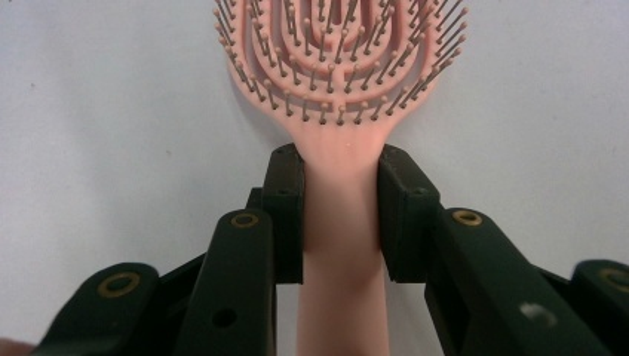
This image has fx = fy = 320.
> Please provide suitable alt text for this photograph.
A pink vented hairbrush lies between two black gripper jaws against a pale surface.
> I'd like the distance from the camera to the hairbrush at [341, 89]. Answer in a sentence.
The camera is 9.1 cm from the hairbrush at [341, 89].
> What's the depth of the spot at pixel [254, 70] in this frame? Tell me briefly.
9.4 cm.
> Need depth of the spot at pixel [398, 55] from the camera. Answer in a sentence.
Its depth is about 9.2 cm.
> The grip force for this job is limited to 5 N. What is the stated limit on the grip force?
5 N
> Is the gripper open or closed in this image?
Closed around an object's handle
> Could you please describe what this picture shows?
The picture shows a black two-jaw gripper holding the handle of a pink hairbrush with dark, ball-tipped bristles over a plain light-coloured surface.
